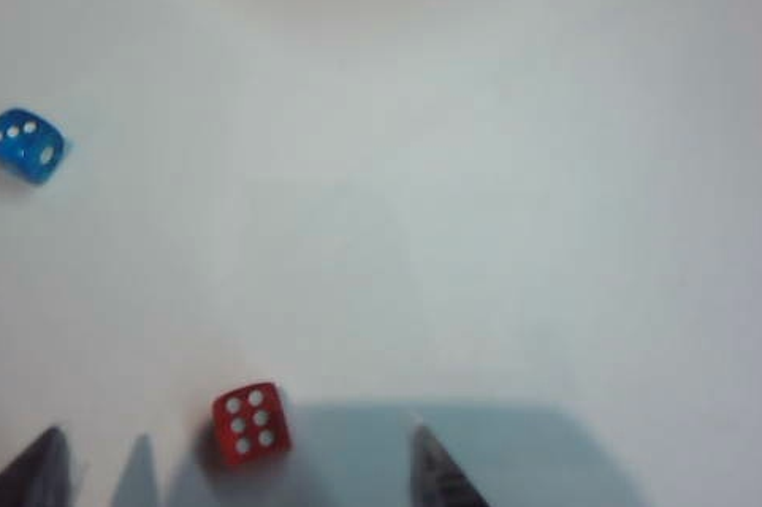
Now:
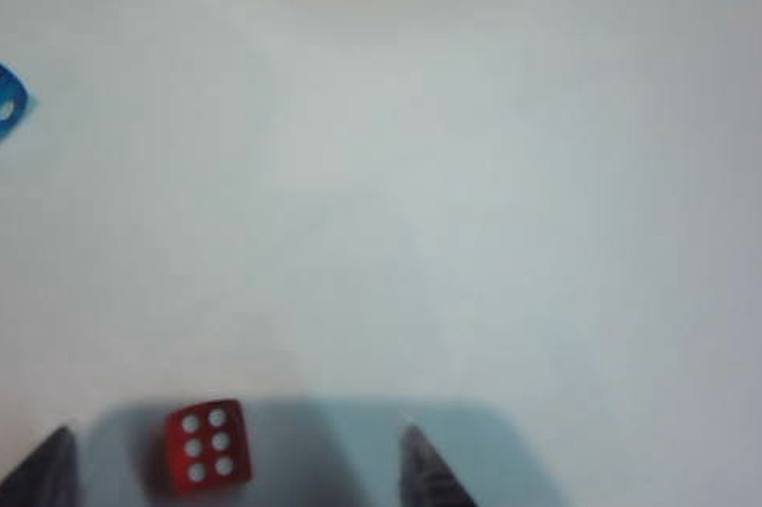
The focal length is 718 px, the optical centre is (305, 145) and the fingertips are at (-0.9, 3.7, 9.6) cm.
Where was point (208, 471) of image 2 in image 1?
[252, 444]
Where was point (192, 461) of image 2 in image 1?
[238, 437]
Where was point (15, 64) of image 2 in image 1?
[50, 114]
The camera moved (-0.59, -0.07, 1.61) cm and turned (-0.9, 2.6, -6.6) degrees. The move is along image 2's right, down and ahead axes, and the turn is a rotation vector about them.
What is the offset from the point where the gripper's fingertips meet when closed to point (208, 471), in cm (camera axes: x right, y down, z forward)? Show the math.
Same point in image 1: (252, 444)
Lens distortion: small
Without the rotation = (252, 444) rotated by (0.9, -2.6, 6.6) degrees = (186, 423)
Shift in y = 423 - 471 = -48 px
Pixels from centre = 423 - 145 = 278 px
Depth = (focal length · move down - pixels from centre · move ahead) / shift = (718 · (-0.07) - 278 · 1.61) / (-48) = (-50.26 - 447.58) / (-48) = -497.84 / (-48) = 10.4 cm
Right of the camera = (x - centre x) · depth / focal length = (208 - 305) · 10.4 / 718 = -1.4 cm
Down from the camera = (y - centre y) · depth / focal length = (471 - 145) · 10.4 / 718 = 4.7 cm
From the fingertips = (right, down, depth) - fingertips = (-1.4, 4.7, 10.4) - (-0.9, 3.7, 9.6) = (-0.5, 1.0, 0.8) cm
Would the fingertips close on that exact spot? maybe
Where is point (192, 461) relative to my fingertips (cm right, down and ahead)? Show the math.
Same point in image 1: (238, 437)
Lens distortion: small
Without the rotation = (238, 437) rotated by (0.9, -2.6, 6.6) degrees = (173, 414)
Shift in y = 414 - 461 = -47 px
Pixels from centre = 414 - 145 = 269 px
Depth = (focal length · move down - pixels from centre · move ahead) / shift = (718 · (-0.07) - 269 · 1.61) / (-47) = (-50.26 - 433.09) / (-47) = -483.35 / (-47) = 10.3 cm
Right of the camera = (x - centre x) · depth / focal length = (192 - 305) · 10.3 / 718 = -1.6 cm
Down from the camera = (y - centre y) · depth / focal length = (461 - 145) · 10.3 / 718 = 4.5 cm
From the fingertips = (right, down, depth) - fingertips = (-1.6, 4.5, 10.3) - (-0.9, 3.7, 9.6) = (-0.7, 0.8, 0.7) cm
Would the fingertips close on that exact spot? maybe
